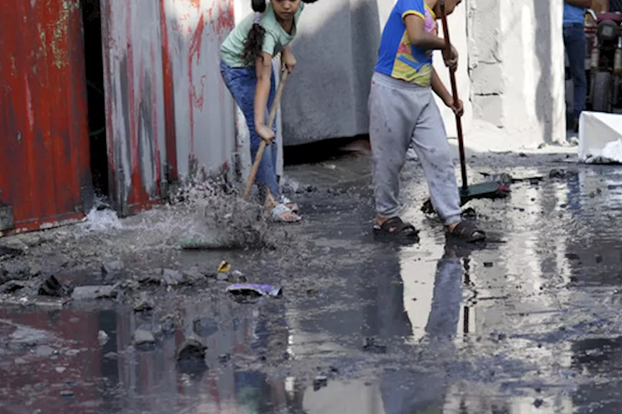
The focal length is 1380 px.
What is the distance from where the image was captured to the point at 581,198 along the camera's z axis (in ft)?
30.9

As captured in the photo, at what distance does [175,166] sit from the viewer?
8.70 metres

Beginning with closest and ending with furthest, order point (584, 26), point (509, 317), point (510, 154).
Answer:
1. point (509, 317)
2. point (510, 154)
3. point (584, 26)

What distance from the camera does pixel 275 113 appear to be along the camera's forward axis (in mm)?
8356

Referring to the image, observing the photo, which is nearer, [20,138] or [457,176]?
[20,138]

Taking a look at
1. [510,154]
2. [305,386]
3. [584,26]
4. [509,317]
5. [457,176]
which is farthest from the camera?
[584,26]

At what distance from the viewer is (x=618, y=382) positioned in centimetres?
403

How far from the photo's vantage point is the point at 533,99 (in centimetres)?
1479

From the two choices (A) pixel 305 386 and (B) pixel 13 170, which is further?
(B) pixel 13 170

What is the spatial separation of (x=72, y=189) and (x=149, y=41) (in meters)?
1.10

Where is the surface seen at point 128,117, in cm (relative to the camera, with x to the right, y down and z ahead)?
(-107, -53, 816)

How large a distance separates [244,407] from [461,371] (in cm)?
75

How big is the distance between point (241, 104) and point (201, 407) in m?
4.50

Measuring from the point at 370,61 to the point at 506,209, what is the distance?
3700 millimetres

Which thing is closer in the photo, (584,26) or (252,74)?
(252,74)

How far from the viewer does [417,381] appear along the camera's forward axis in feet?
13.6

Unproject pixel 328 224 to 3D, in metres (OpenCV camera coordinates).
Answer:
(0.10, 0.11, 8.25)

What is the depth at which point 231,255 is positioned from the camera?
275 inches

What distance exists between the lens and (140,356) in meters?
4.63

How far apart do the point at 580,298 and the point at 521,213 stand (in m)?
3.16

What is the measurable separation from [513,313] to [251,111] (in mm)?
3369

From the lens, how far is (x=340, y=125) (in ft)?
39.2

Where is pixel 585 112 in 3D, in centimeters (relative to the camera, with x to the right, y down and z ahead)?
(237, -81, 1194)
